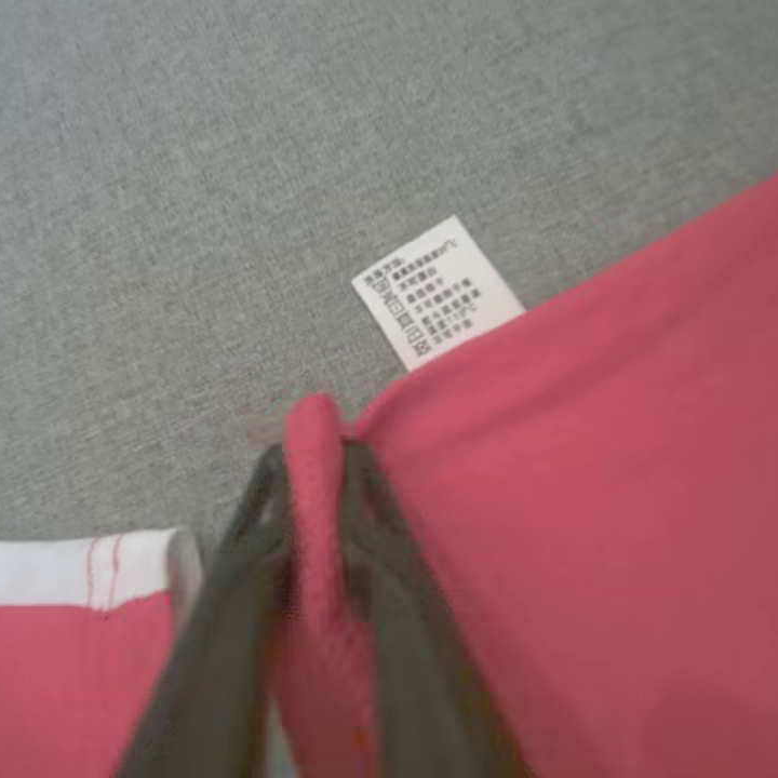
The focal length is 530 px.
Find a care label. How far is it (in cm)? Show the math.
Location: (434, 291)
Endpoints: (381, 330), (489, 262)
Apparent span = √((489 - 381)² + (330 - 262)²) = 128 px
True span ≈ 2.6 cm
Depth = focal length × true span / apparent span = 530 × 2.6 / 128 = 10.8 cm
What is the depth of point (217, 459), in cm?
10.9
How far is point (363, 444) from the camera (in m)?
0.10
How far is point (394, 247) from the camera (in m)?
0.11
